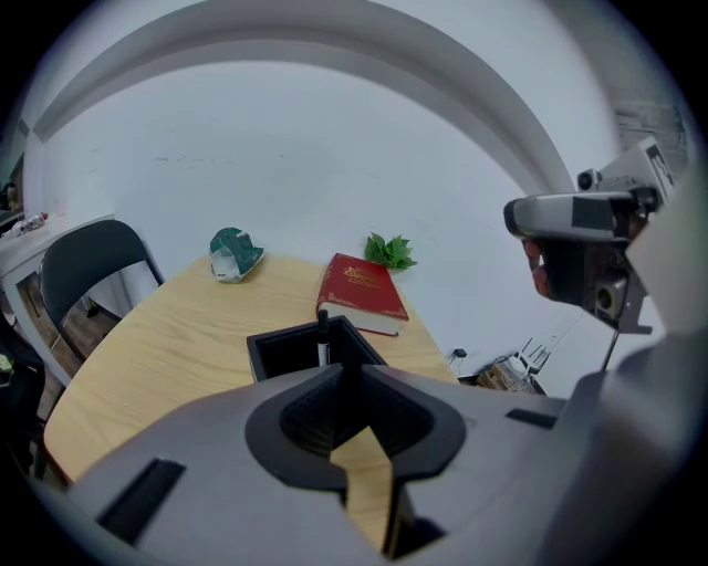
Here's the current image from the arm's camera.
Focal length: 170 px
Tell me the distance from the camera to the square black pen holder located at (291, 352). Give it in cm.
13.3 centimetres
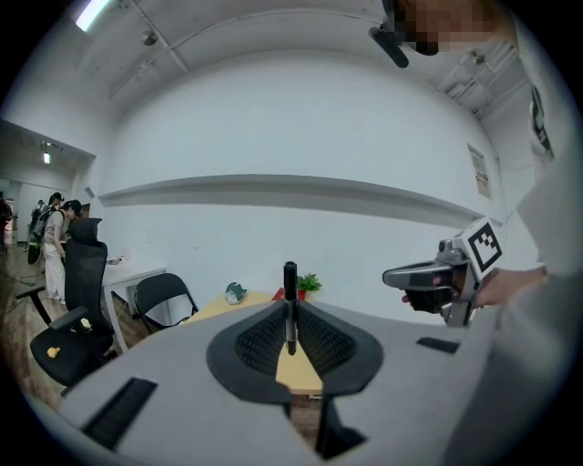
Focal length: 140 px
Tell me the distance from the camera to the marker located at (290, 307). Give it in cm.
10.3 centimetres
